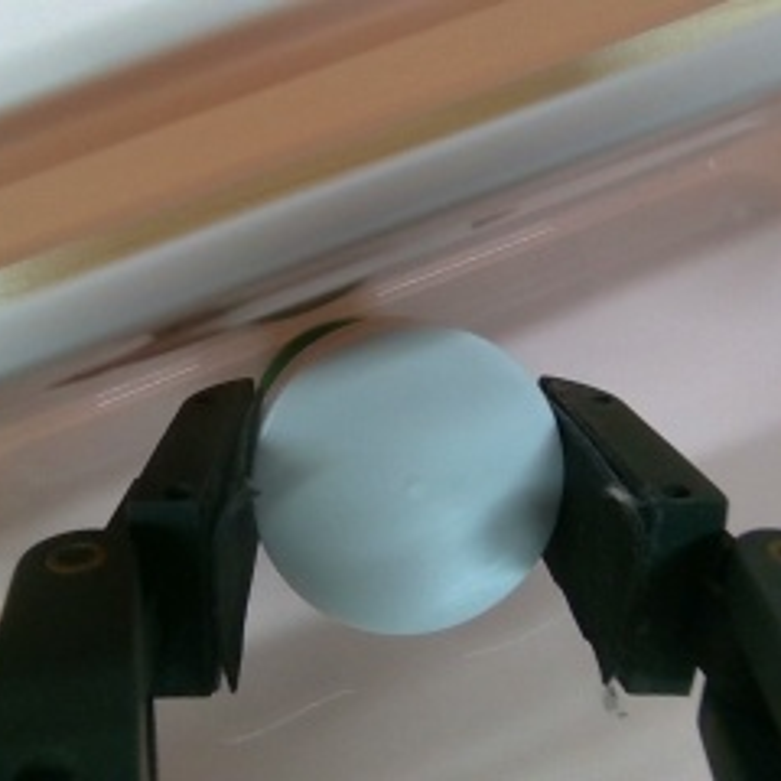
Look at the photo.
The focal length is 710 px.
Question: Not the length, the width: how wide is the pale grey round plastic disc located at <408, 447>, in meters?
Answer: I'd estimate 0.040 m.

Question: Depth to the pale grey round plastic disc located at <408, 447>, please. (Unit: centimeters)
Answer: The pale grey round plastic disc located at <408, 447> sits about 8.9 cm away.

